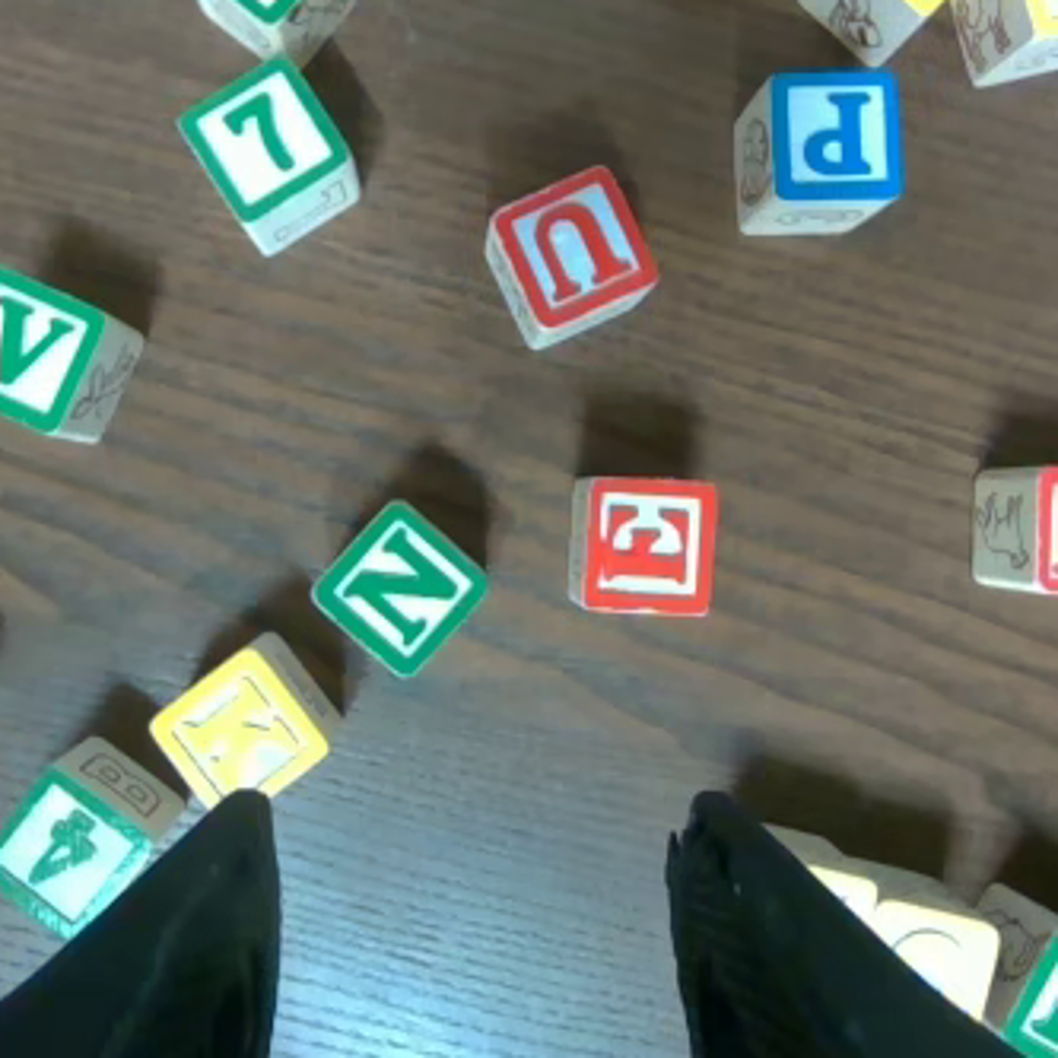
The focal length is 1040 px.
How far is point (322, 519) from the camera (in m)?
0.262
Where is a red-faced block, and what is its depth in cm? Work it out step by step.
Location: (646, 519)
Opposite edges: (574, 542), (713, 550)
Apparent size = √((713 − 574)² + (550 − 542)²) = 139 px
Actual size ≈ 3.2 cm
Depth = focal length × actual size / apparent size = 1040 × 3.2 / 139 = 23.9 cm
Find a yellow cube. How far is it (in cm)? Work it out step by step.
Location: (246, 729)
Opposite edges: (207, 674), (289, 783)
Apparent size = √((289 − 207)² + (783 − 674)²) = 136 px
Actual size ≈ 3.1 cm
Depth = focal length × actual size / apparent size = 1040 × 3.1 / 136 = 23.7 cm
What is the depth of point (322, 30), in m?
0.258
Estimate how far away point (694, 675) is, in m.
0.264
